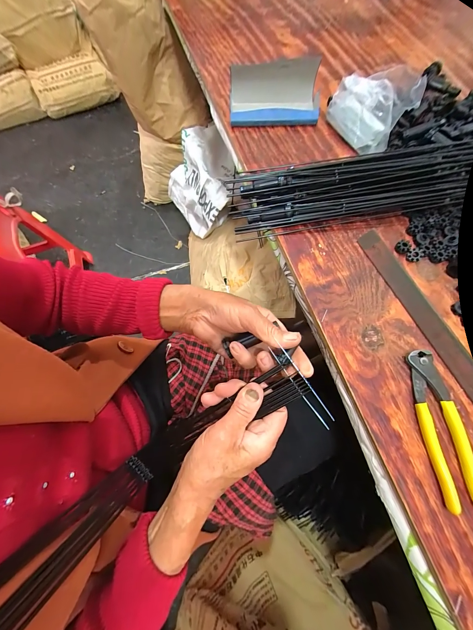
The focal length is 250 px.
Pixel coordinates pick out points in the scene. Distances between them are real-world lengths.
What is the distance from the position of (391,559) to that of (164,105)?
1.725 meters

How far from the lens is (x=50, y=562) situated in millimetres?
173

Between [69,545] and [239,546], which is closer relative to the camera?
[69,545]

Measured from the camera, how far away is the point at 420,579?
0.269 m

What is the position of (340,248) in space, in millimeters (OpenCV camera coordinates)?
(157, -100, 376)

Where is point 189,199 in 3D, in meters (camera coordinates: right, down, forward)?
(-0.171, -0.417, 0.902)

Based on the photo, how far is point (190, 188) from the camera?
87.4cm

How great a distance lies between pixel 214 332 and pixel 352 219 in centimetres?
28.4

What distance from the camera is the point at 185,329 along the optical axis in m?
0.296

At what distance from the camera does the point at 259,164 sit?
0.430m

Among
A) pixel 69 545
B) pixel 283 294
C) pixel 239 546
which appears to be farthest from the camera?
pixel 239 546

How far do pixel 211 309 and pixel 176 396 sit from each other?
25.1 centimetres

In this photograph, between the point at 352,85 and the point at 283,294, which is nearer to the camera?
the point at 352,85

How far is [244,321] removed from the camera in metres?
0.258

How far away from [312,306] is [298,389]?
135mm

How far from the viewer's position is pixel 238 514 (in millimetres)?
371

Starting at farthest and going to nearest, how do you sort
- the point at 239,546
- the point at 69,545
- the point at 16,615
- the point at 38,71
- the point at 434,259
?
the point at 38,71 > the point at 239,546 > the point at 434,259 > the point at 69,545 > the point at 16,615

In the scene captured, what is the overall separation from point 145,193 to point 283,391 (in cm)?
143.8

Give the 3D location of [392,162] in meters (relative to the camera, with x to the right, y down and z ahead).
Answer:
(0.230, -0.225, 0.368)

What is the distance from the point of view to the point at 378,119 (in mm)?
391

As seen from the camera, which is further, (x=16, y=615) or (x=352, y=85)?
(x=352, y=85)

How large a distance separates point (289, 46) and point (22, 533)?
91.0 cm

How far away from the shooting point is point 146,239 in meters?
1.356
